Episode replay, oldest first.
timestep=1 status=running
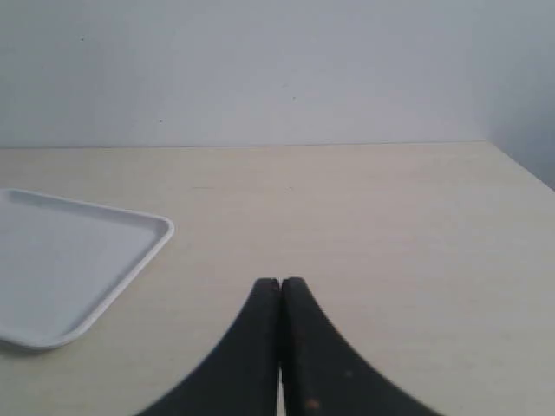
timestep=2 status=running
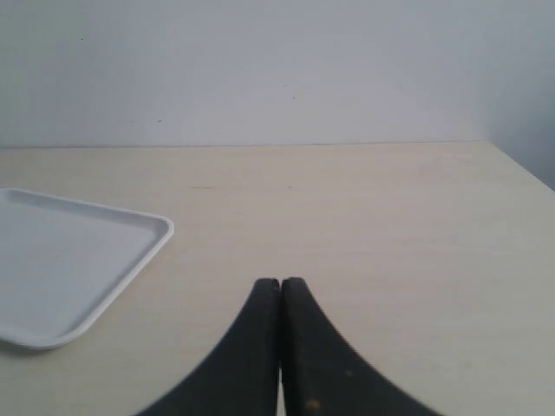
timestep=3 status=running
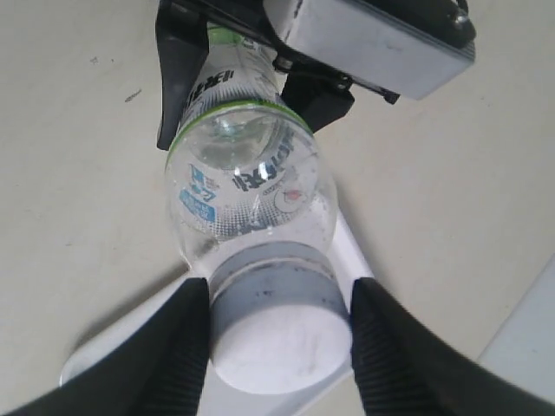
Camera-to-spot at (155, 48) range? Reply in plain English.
Around 29.7 cm.

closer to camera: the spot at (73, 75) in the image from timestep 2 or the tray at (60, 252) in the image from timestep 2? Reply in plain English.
The tray at (60, 252) in the image from timestep 2, by the look of it.

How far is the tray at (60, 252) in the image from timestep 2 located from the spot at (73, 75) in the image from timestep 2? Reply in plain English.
That's roughly 31.9 cm.

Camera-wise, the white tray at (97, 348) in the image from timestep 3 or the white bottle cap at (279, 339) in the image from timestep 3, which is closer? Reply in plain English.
The white bottle cap is closest.

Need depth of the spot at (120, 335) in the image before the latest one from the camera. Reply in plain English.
I'd estimate 34.9 cm.

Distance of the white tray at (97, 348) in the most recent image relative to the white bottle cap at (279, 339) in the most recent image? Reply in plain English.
Close to 29.0 cm.

